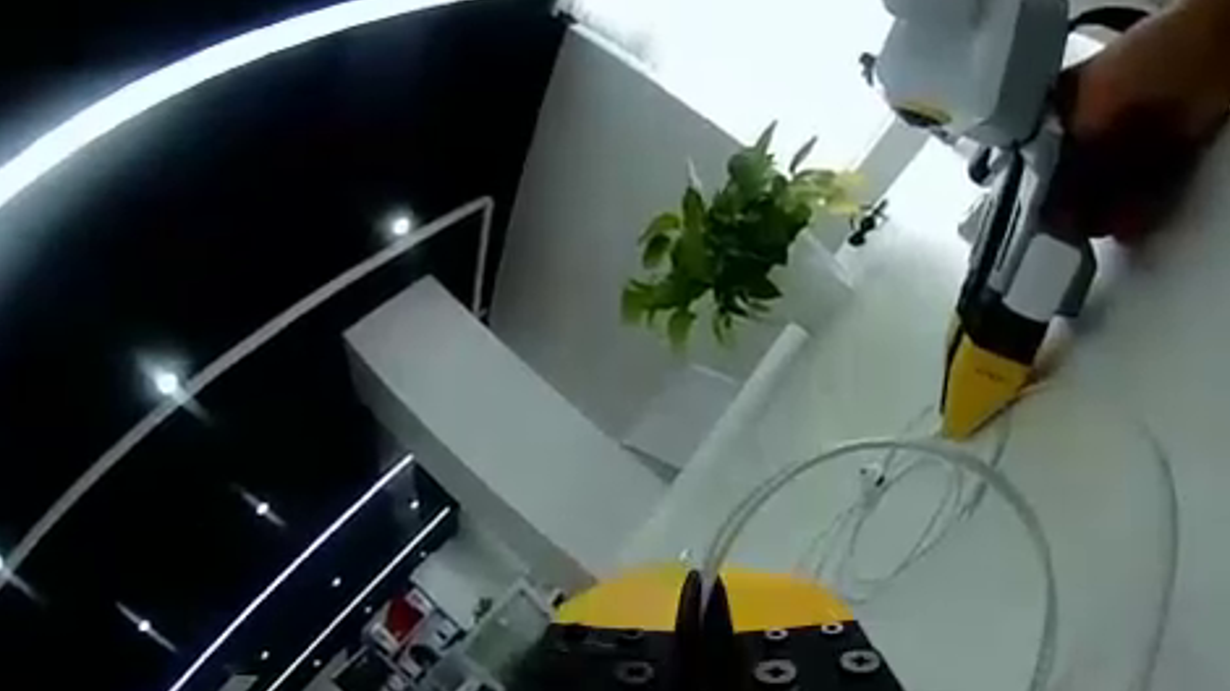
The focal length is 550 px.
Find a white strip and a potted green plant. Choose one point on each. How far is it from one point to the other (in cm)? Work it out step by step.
White strip: pixel (289, 32), depth ≈ 126.3 cm
Potted green plant: pixel (713, 252), depth ≈ 86.5 cm
Difference in the image plane ≈ 158.1 cm
Depth difference = 126.3 - 86.5 = 39.8 cm
Distance = √(difference in the image plane² + depth difference²) = √(158.1² + 39.8²) = 163.0 cm
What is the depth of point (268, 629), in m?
3.445
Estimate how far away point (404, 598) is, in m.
4.174
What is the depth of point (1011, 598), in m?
0.125
